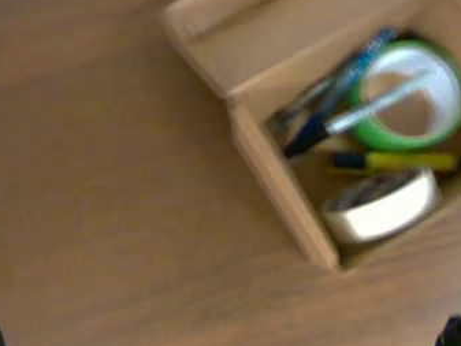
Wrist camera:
Prompt: If this photo were flipped left to right, which half would the white tape roll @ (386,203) appear in, left or right?
Response: left

Prompt: Would moving the gripper left in the camera's view bring it closer to the white tape roll?
Response: no

